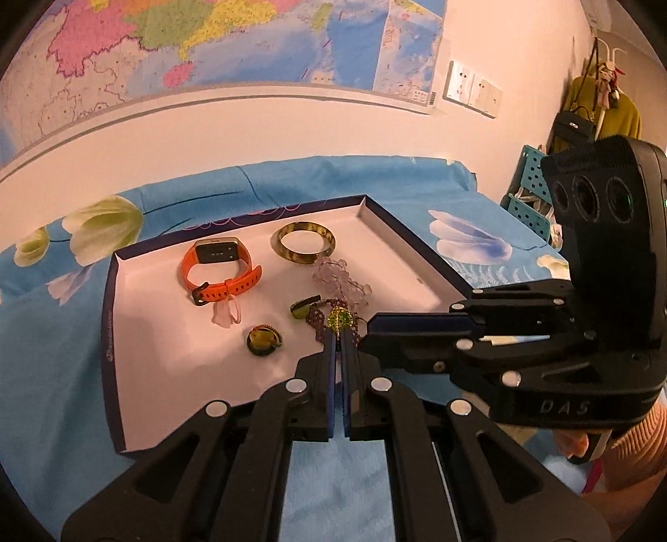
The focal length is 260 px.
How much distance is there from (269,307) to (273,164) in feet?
0.703

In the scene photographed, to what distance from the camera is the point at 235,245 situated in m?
0.222

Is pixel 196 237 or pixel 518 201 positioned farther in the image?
pixel 518 201

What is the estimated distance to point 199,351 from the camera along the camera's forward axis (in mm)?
162

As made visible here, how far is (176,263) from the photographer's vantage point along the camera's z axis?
217 mm

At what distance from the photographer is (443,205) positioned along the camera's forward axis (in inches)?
15.93

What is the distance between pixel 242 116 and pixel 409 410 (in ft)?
1.100

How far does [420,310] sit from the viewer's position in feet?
0.742

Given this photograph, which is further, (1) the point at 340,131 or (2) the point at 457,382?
(1) the point at 340,131

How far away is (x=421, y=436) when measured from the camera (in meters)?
0.053

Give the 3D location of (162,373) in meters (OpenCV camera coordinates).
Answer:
(-0.123, 0.074, 0.141)

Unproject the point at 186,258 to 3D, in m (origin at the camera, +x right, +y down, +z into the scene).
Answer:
(-0.134, -0.010, 0.203)

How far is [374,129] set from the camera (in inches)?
14.81

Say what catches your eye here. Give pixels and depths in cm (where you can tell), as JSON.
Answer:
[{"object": "white tray", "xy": [124, 333], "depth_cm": 15.1}, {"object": "gold-green cord knot", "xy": [340, 319]}]

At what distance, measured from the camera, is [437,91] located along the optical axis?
37.4 cm

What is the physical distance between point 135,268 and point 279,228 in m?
0.161

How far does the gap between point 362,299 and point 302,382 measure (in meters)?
0.144

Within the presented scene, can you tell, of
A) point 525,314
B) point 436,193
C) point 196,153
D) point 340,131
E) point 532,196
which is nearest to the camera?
point 525,314
